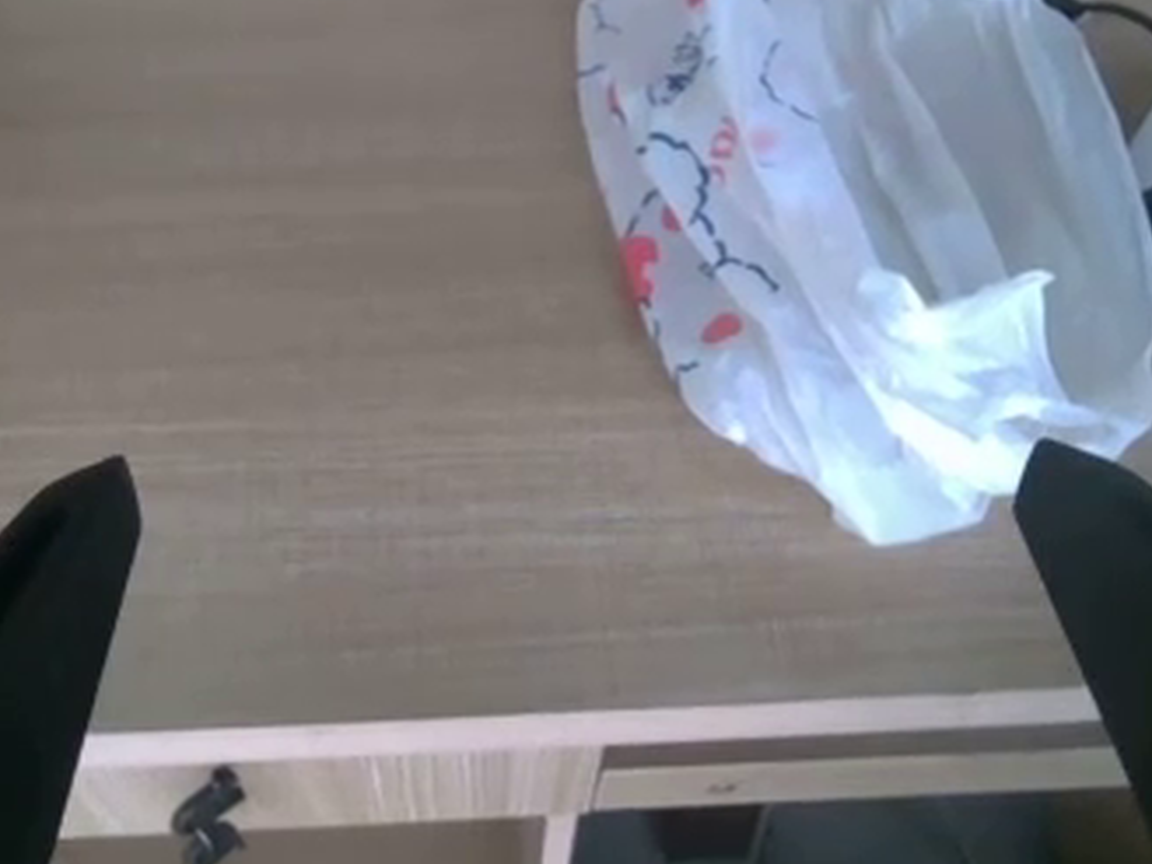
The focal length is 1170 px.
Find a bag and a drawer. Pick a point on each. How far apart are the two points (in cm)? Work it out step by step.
Bag: at (898, 313), depth: about 32.1 cm
Drawer: at (530, 781), depth: about 47.7 cm
Gap in the image plane: about 18.4 cm
Depth gap = 47.7 - 32.1 = 15.6 cm
Total distance = sqrt(gap in the image plane^2 + depth gap^2) = sqrt(18.4^2 + 15.6^2) = 24.1 cm
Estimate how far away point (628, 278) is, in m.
0.490
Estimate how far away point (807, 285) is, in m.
0.357
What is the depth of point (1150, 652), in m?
0.100
